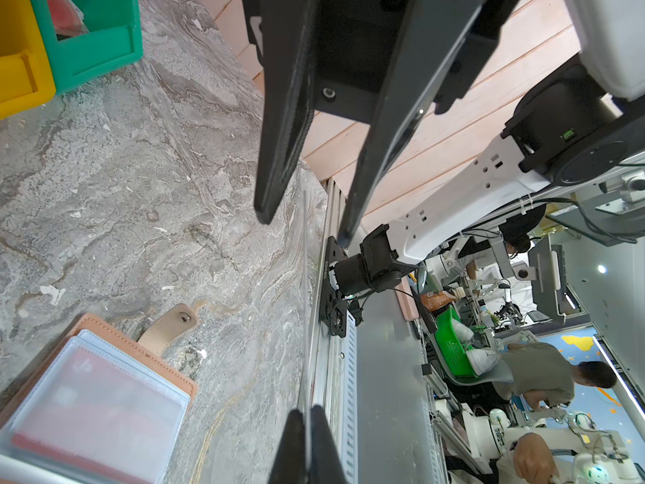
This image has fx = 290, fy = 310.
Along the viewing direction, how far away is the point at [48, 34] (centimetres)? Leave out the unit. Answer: 18.7
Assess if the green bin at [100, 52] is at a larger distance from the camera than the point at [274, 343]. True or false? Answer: False.
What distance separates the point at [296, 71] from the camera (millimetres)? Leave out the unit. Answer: 94
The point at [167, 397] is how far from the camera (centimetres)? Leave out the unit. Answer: 20.9
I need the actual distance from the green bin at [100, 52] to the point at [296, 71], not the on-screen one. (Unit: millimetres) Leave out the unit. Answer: 251
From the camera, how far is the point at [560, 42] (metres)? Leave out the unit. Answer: 0.605
